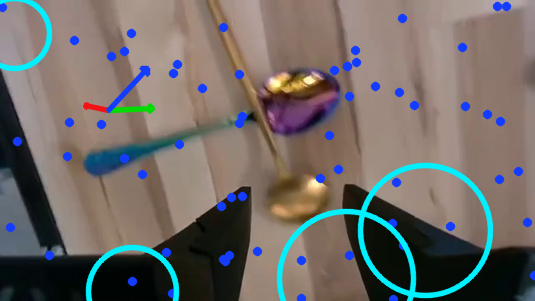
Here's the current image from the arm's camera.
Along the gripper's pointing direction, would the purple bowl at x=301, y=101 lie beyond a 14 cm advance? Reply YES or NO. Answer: NO.
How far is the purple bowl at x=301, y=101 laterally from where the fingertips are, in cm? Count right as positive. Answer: 0.6
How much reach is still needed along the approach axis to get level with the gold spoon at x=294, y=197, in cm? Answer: 5.7
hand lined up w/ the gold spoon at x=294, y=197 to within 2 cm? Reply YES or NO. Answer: NO.
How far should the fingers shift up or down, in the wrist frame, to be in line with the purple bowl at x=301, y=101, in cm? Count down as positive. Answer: -2.6
